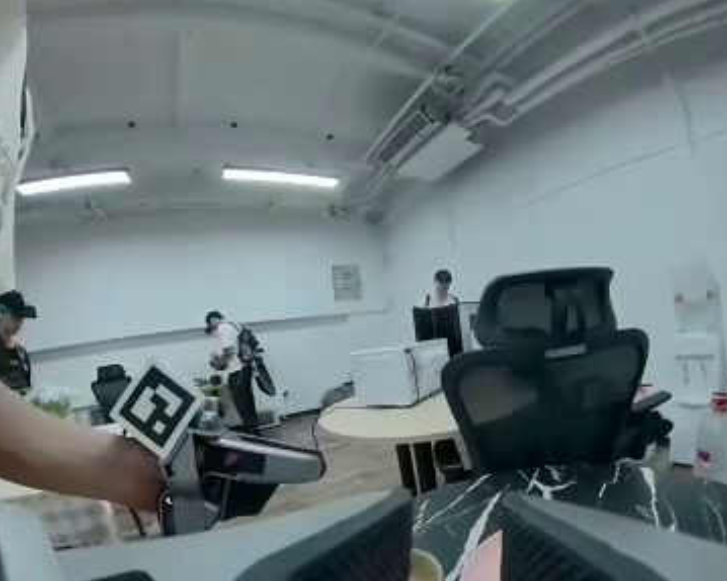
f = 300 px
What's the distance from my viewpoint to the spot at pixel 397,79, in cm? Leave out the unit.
282.1
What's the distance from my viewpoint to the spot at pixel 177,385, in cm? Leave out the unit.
24.9
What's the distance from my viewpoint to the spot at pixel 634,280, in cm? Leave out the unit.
161.3
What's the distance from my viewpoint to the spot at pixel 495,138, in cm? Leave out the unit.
293.5
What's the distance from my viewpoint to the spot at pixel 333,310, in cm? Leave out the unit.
483.0
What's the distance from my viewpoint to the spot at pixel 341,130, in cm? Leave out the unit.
359.6
